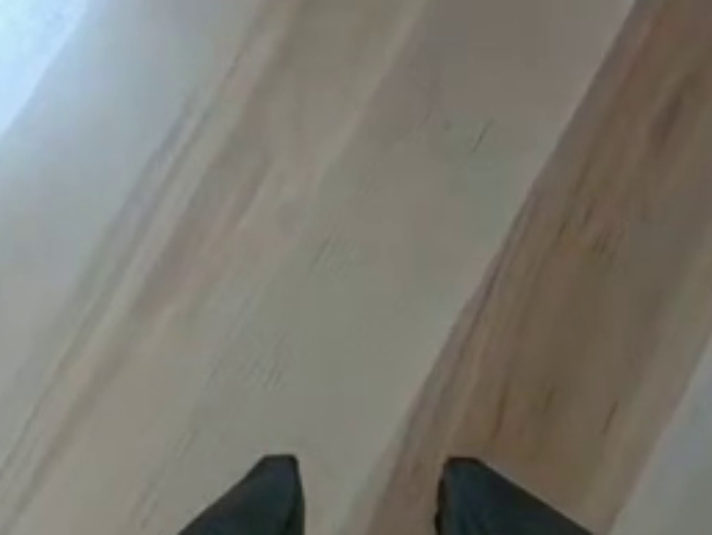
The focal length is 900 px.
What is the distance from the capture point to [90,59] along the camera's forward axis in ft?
0.786

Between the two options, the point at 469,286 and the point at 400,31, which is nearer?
the point at 469,286

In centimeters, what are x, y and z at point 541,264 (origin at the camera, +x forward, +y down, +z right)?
(18.3, 0.0, 3.7)

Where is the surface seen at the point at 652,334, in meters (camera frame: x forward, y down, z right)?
(0.172, 0.013, 0.056)

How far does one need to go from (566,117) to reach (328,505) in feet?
0.311

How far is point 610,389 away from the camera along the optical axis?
170mm

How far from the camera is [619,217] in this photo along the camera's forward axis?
183 mm

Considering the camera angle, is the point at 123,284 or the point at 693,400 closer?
the point at 693,400

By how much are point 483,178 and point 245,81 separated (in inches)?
2.61

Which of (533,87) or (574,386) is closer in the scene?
(574,386)

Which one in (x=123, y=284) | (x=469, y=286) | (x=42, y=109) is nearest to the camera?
(x=469, y=286)

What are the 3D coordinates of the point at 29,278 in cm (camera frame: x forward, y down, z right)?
(21.7, 0.3, -8.1)

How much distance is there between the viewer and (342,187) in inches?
7.99

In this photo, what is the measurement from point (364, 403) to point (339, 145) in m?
0.061

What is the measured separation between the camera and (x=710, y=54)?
7.55 inches

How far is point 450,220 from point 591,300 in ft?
0.112

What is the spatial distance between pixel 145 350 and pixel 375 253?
0.184 feet

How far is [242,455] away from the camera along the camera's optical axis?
0.184 meters

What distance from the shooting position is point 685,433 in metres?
0.163

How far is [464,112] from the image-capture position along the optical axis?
0.202 metres

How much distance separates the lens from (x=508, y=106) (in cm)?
20.0

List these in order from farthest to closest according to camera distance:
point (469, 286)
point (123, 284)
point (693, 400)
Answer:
point (123, 284), point (469, 286), point (693, 400)

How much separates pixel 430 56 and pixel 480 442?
9.0 cm
